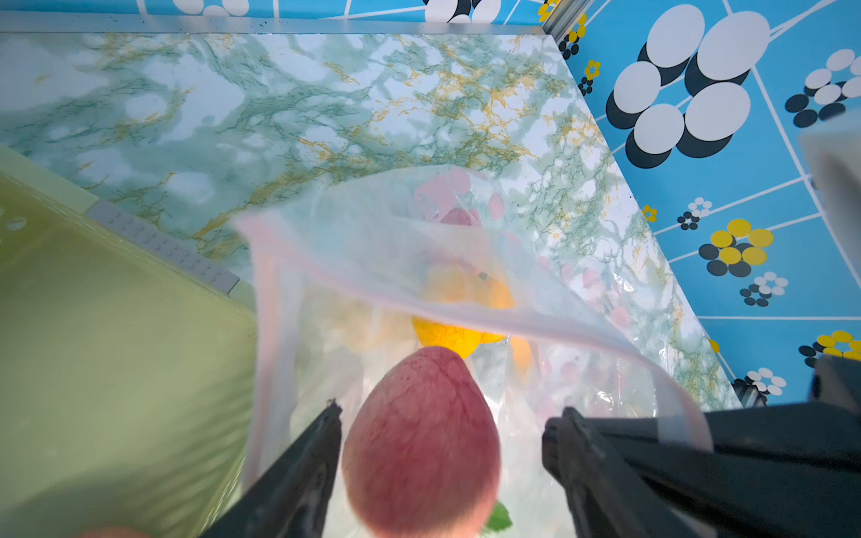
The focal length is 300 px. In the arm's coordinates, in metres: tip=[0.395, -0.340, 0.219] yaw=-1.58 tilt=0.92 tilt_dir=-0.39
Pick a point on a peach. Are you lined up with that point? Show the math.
Peach: at (419, 462)
Where the gripper would land if it went straight down: (425, 418)
Error right in the image ≈ -0.003 m
Error up in the image ≈ -0.012 m
Image right, in the arm's axes = (cos(yaw), sin(yaw)) = (cos(-1.58), sin(-1.58)) = (-0.009, -1.000)
Image up, in the arm's axes = (-sin(yaw), cos(yaw)) = (1.000, -0.009)
Move = error right × image right + error up × image up = -0.003 × (-0.009, -1.000) + (-0.012) × (1.000, -0.009) = (-0.012, 0.003) m
Goal = tip + move = (0.395, -0.340) + (-0.012, 0.003) = (0.383, -0.337) m
Length of the move = √((-0.012)² + 0.003²) = 0.012 m
Lined up (within 0.02 m)? 0.012 < 0.02, so yes
